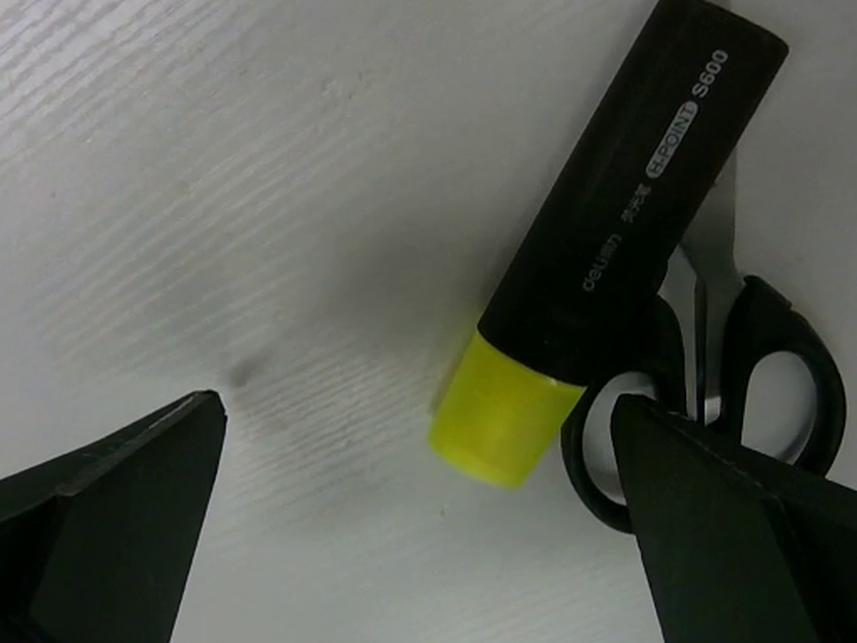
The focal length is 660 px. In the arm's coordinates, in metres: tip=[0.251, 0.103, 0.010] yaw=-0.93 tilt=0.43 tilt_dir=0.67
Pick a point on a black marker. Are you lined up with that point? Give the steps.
Black marker: pixel (697, 72)
Going straight down, the gripper lands at: (415, 389)
Gap right in the image ≈ 0.050 m
Gap up in the image ≈ 0.072 m
Image right, in the arm's axes = (cos(yaw), sin(yaw)) = (cos(-0.93), sin(-0.93)) = (0.598, -0.802)
Image up, in the arm's axes = (-sin(yaw), cos(yaw)) = (0.802, 0.598)
Move = gap right × image right + gap up × image up = 0.050 × (0.598, -0.802) + 0.072 × (0.802, 0.598) = (0.088, 0.003) m
New position = tip + move = (0.251, 0.103) + (0.088, 0.003) = (0.339, 0.106) m
Length of the move = √(0.088² + 0.003²) = 0.088 m
Lined up (within 0.02 m)? 0.088 ≥ 0.02, so no
